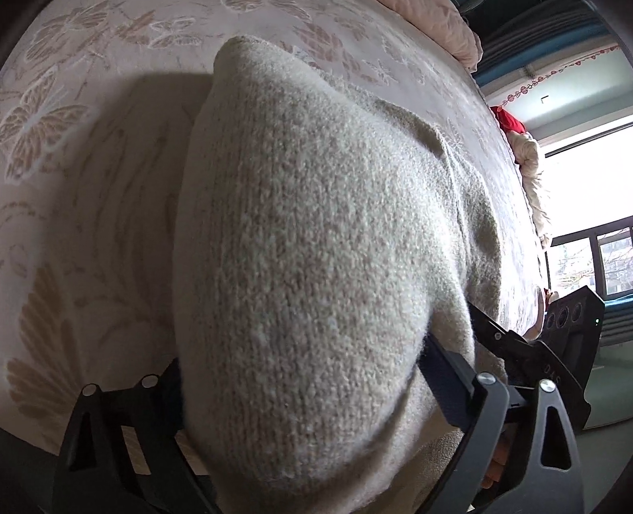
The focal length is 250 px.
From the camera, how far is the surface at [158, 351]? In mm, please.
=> about 96 millimetres
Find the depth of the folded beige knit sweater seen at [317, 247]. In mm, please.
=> about 70 millimetres
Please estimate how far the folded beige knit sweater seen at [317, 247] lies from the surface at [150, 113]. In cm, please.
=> about 14.0 centimetres
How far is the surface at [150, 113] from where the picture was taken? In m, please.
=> about 0.107 metres
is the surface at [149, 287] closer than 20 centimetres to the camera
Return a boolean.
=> true
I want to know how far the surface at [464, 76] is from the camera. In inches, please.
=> about 30.8 inches
